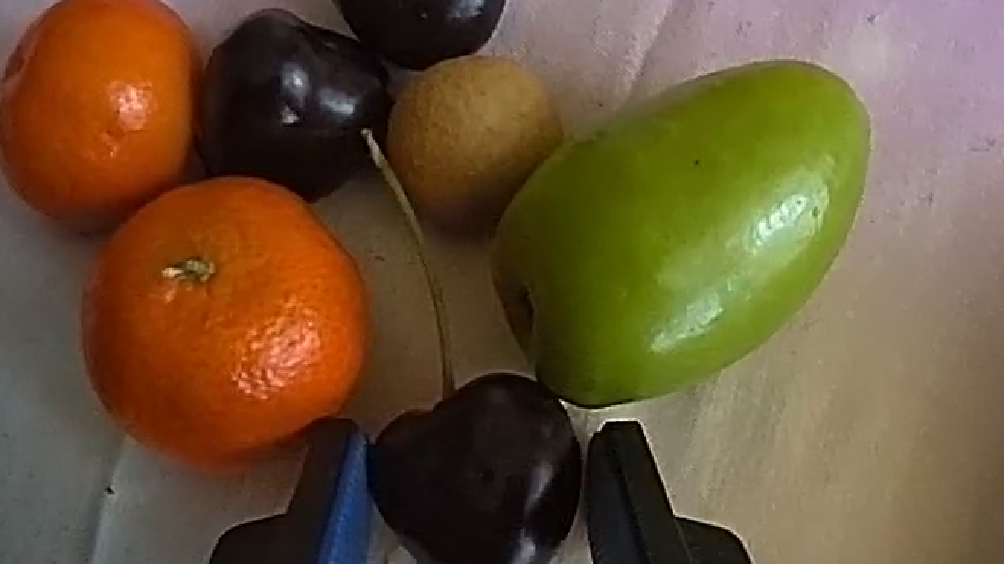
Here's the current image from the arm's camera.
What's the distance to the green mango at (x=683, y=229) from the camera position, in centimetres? The camera is 11.1 cm from the green mango at (x=683, y=229).
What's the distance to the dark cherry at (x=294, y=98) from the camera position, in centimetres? The camera is 13.3 cm from the dark cherry at (x=294, y=98).
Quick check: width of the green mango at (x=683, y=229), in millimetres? 35 mm
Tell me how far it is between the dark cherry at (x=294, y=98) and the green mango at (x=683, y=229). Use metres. It comes to 0.059 m.
